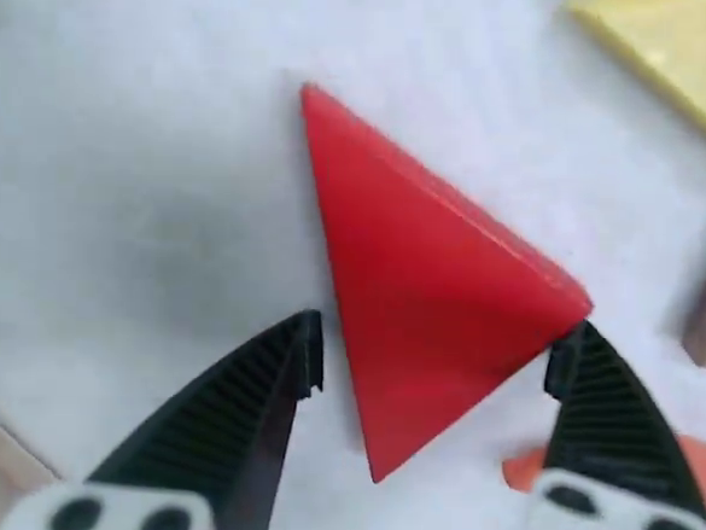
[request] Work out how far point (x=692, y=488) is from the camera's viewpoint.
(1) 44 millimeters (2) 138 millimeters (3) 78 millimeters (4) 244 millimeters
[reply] (3)
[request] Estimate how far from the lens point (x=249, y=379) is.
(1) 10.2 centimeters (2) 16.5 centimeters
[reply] (1)
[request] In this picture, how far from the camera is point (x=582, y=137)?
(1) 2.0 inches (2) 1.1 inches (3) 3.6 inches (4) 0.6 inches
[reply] (3)
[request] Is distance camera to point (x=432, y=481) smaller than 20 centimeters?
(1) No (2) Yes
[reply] (2)
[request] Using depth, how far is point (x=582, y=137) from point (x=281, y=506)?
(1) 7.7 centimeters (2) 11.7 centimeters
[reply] (2)
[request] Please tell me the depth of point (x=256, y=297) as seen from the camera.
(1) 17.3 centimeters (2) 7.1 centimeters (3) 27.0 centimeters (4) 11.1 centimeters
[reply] (4)
